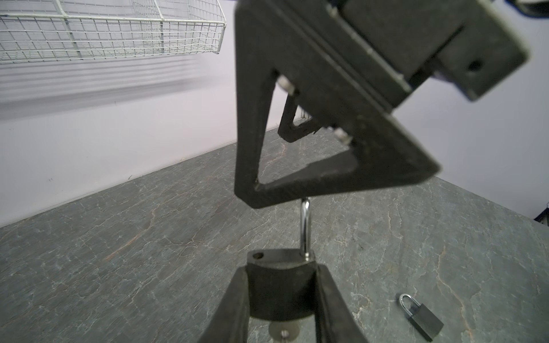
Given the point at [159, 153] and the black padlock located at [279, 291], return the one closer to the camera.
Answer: The black padlock located at [279, 291].
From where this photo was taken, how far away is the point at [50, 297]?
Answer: 27.2 cm.
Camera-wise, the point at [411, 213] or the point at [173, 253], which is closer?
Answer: The point at [173, 253].
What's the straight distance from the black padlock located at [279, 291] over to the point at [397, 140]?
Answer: 7.4 cm.
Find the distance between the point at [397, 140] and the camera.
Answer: 5.0 cm.
